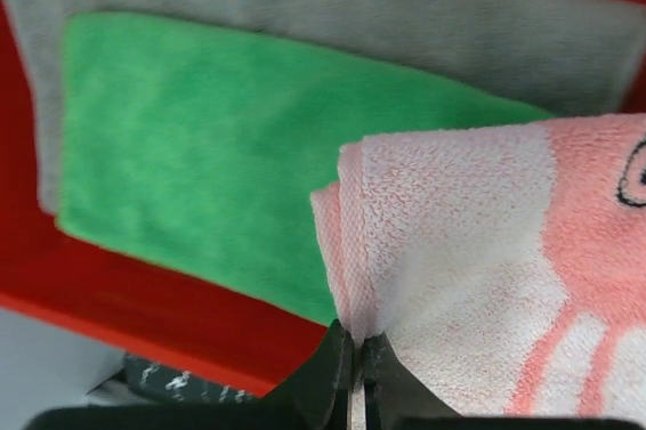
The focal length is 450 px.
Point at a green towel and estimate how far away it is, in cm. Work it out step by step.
Location: (203, 130)
Edges: (253, 296), (313, 46)
Size in the image = sqrt((313 - 253)**2 + (296 - 46)**2) = 257 px
Physical size ~ 14.0 cm
Depth = focal length * physical size / size in the image = 450 * 14.0 / 257 = 24.5 cm
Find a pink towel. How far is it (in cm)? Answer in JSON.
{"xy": [539, 266], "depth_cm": 15.4}
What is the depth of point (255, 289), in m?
0.264
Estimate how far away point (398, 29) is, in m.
0.214
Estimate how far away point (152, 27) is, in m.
0.237
